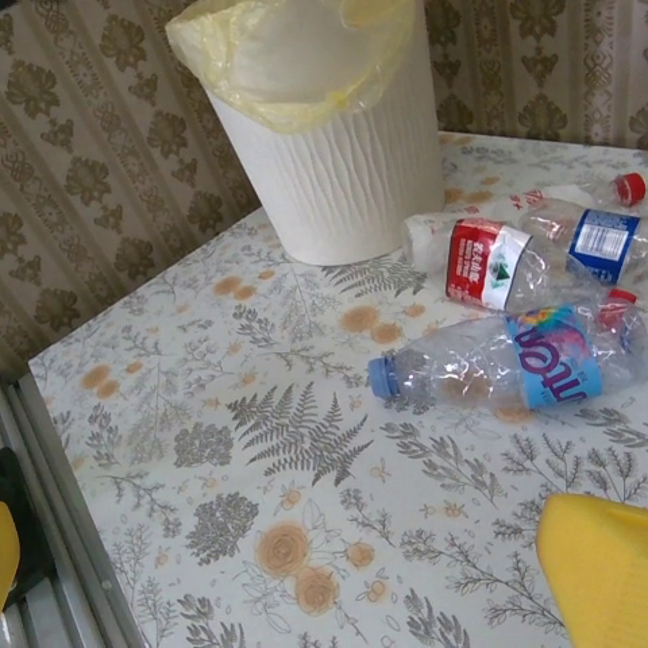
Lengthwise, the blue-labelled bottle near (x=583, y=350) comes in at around 19.6 cm.
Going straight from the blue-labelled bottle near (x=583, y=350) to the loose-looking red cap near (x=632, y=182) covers 26.3 cm.
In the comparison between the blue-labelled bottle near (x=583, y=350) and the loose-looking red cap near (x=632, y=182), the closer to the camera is the blue-labelled bottle.
